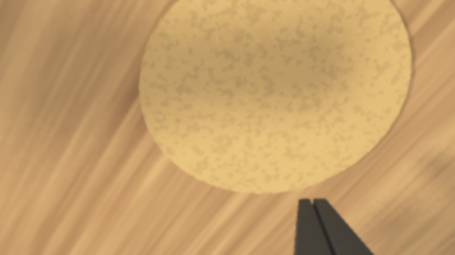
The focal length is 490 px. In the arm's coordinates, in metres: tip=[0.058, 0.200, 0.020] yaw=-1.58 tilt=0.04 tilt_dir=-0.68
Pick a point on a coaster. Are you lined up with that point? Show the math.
Coaster: pixel (274, 73)
Spot straight below the gripper: (262, 64)
Offset right in the picture ≈ 0.004 m
Offset up in the picture ≈ -0.004 m
Picture right, in the arm's axes = (cos(yaw), sin(yaw)) = (cos(-1.58), sin(-1.58)) = (-0.009, -1.000)
Picture up, in the arm's axes = (-sin(yaw), cos(yaw)) = (1.000, -0.009)
Move = offset right × picture right + offset up × picture up = 0.004 × (-0.009, -1.000) + (-0.004) × (1.000, -0.009) = (-0.004, -0.004) m
Target = tip + move = (0.058, 0.200) + (-0.004, -0.004) = (0.054, 0.196) m
Length of the move = √((-0.004)² + (-0.004)²) = 0.006 m
Lined up (within 0.02 m)? 0.006 < 0.02, so yes
